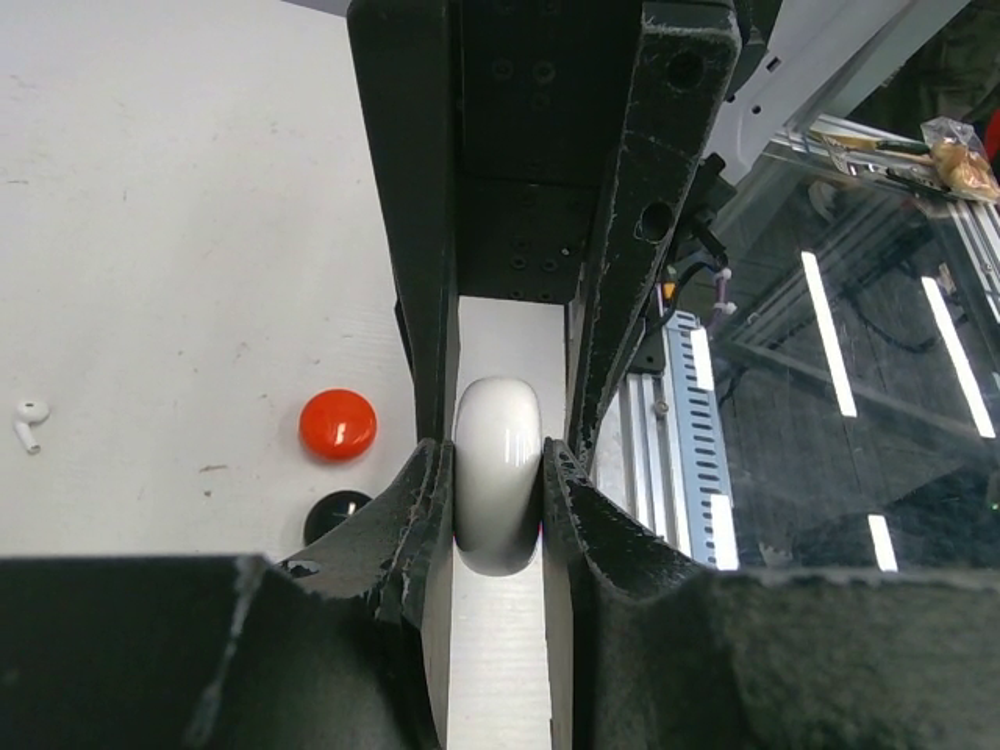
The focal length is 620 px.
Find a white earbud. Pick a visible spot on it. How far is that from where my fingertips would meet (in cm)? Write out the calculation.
Where the fingertips would meet: pixel (500, 455), depth: about 14.9 cm
White earbud: pixel (33, 413), depth: about 35.9 cm
Forward = object depth - fingertip depth = 35.9 - 14.9 = 21.0 cm
Right of the fingertips: about -27.7 cm
Down from the fingertips: about 0.1 cm
Straight-line distance = sqrt(forward^2 + right^2 + down^2) = sqrt(21.0^2 + (-27.7)^2 + 0.1^2) = 34.8 cm
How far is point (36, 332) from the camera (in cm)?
38.9
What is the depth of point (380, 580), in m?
0.068
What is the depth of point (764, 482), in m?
0.484
